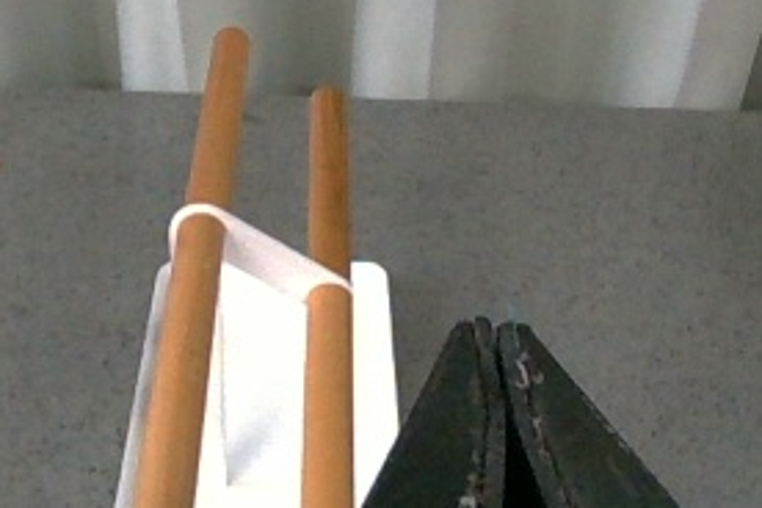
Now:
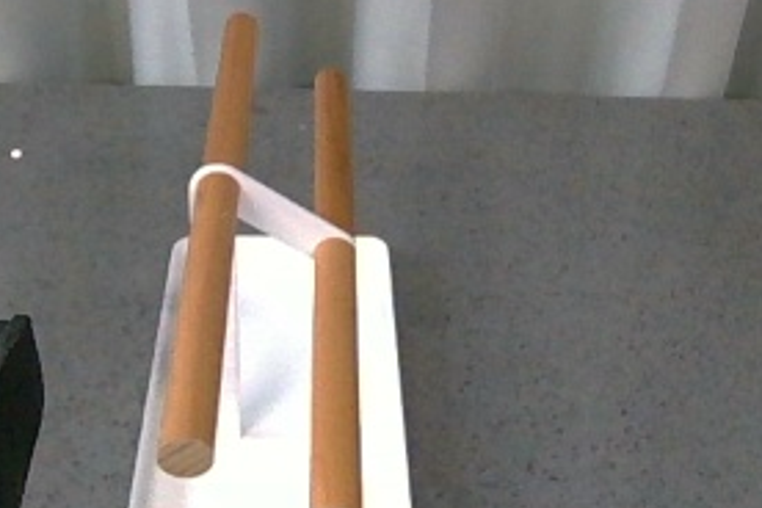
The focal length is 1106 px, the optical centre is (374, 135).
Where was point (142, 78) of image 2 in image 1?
[129, 83]
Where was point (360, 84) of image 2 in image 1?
[359, 91]
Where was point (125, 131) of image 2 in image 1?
[111, 141]
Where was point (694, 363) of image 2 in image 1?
[713, 404]
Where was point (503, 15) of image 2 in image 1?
[511, 20]
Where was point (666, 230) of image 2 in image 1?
[682, 255]
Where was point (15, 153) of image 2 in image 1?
out of view
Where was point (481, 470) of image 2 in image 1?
out of view
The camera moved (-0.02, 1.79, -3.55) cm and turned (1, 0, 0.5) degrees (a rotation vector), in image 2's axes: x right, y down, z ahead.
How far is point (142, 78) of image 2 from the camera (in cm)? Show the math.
Match in image 1: (129, 83)
Lens distortion: small
With the camera's turn undone = (129, 83) rotated by (-1, 0, -0.5) degrees = (129, 104)
Disparity in y = 104 - 78 = 26 px
Pixels from centre = 104 - 135 = -31 px
Depth = (focal length · move down - pixels from centre · move ahead) / disparity = (1106 · 1.79 - (-31) · (-3.55)) / 26 = (1979.74 - 110.05) / 26 = 1869.69 / 26 = 71.9 cm
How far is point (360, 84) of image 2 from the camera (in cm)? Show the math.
Match in image 1: (359, 91)
Lens distortion: small
With the camera's turn undone = (359, 91) rotated by (-1, 0, -0.5) degrees = (359, 110)
Disparity in y = 110 - 84 = 26 px
Pixels from centre = 110 - 135 = -25 px
Depth = (focal length · move down - pixels from centre · move ahead) / disparity = (1106 · 1.79 - (-25) · (-3.55)) / 26 = (1979.74 - 88.75) / 26 = 1890.99 / 26 = 72.7 cm
